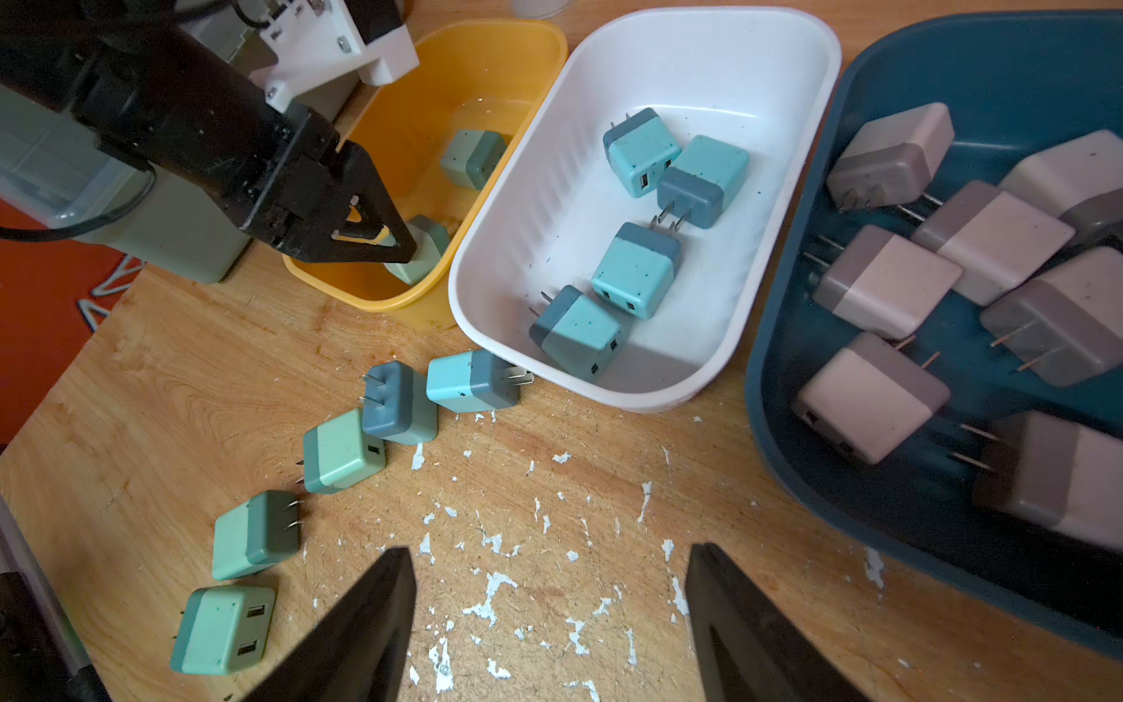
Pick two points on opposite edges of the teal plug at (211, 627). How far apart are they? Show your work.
Real size ~ 5.1 cm
Opposite edges: (181, 621), (265, 639)
Size in the image = sqrt((265 - 181)**2 + (639 - 621)**2) = 86 px
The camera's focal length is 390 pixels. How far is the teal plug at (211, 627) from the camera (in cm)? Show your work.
Depth = focal length * real size / size in the image = 390 * 5.1 / 86 = 23.1 cm
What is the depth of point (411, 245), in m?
0.27
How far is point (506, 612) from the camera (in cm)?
21.7
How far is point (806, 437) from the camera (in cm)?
20.3
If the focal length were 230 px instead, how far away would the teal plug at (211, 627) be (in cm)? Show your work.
Depth = focal length * real size / size in the image = 230 * 5.1 / 86 = 13.6 cm
